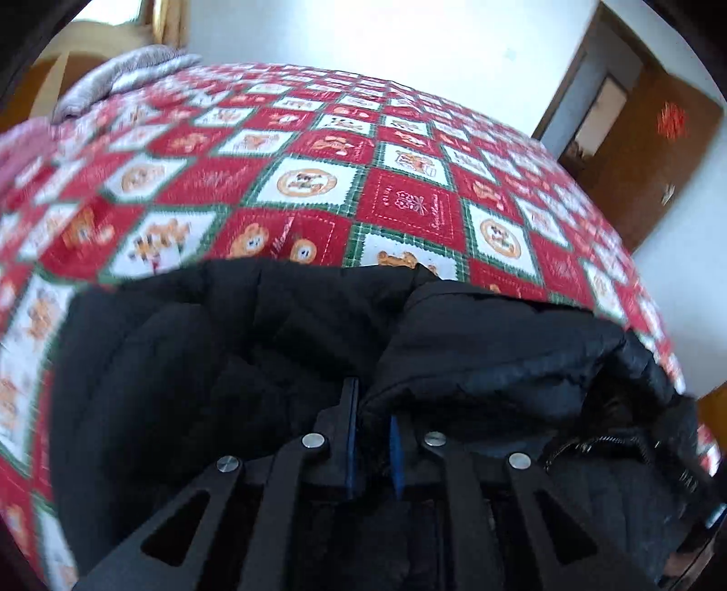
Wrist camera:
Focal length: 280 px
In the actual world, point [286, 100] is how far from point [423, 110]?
13.2 inches
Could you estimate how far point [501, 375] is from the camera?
3.4 inches
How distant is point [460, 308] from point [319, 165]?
8.2 inches
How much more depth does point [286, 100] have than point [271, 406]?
10.6 inches
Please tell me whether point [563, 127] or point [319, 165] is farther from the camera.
point [563, 127]
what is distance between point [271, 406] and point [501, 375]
3.4 inches
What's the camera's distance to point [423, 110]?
20.8 inches
